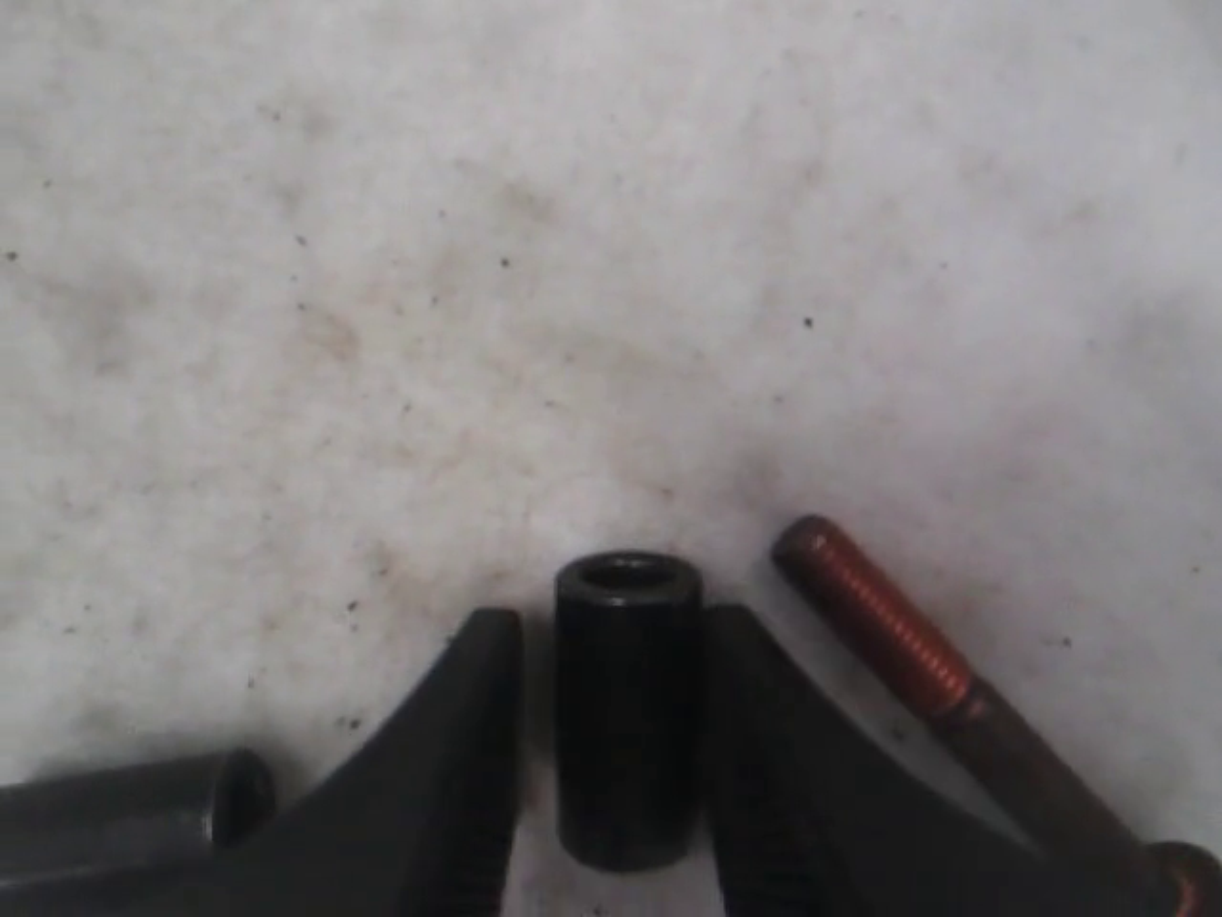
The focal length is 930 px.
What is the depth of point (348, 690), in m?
0.12
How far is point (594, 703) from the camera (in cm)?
10.7
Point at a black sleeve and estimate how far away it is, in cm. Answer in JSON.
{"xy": [629, 709], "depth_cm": 10.6}
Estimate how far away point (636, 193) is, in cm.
11.4
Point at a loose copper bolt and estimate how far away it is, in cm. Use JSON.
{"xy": [898, 640], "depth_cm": 11.3}
